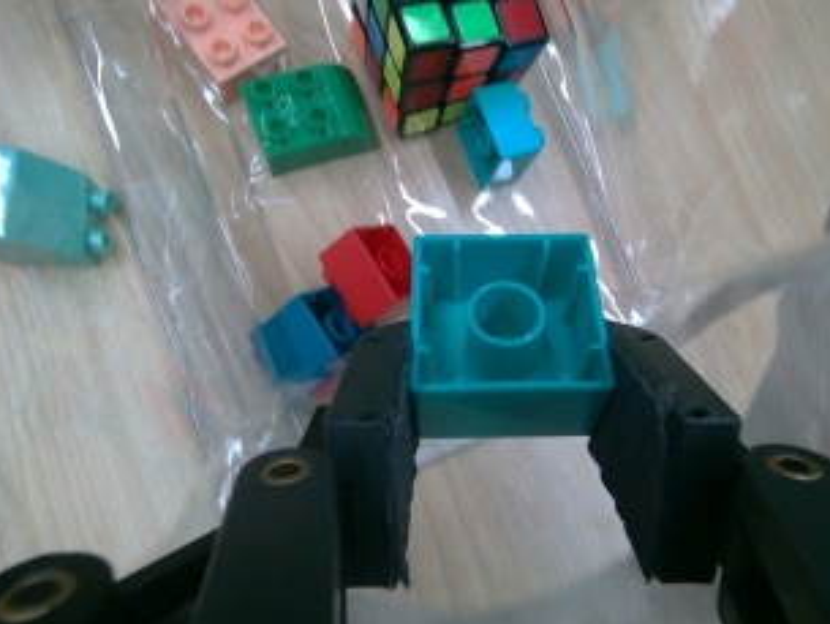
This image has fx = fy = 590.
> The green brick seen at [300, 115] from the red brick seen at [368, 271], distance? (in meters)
around 0.069 m
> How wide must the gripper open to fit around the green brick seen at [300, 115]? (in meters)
around 0.045 m
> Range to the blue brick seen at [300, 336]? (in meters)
around 0.208 m
